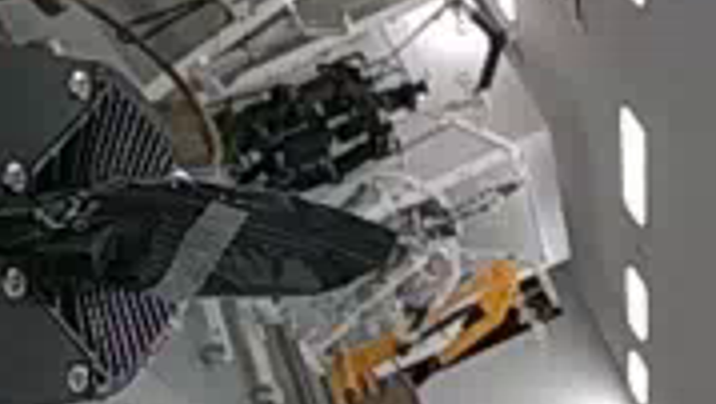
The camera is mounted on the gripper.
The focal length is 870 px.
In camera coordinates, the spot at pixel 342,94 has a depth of 326 cm.
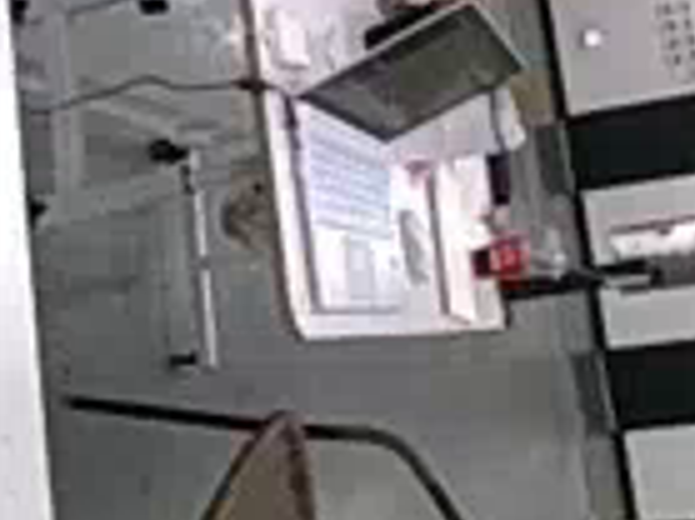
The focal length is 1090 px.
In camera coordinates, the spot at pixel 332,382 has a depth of 340 cm.
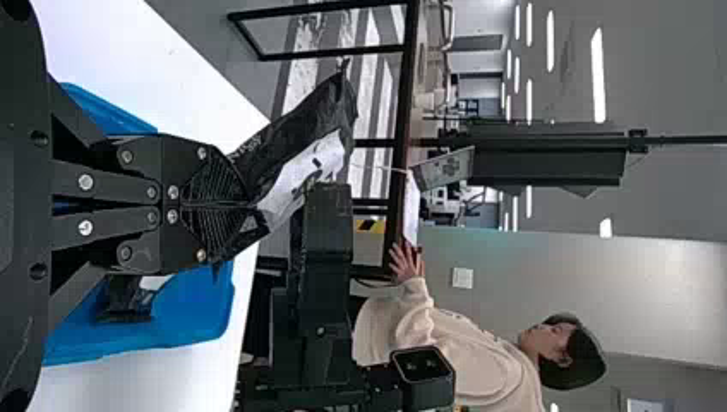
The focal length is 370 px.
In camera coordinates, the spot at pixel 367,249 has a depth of 254 cm.
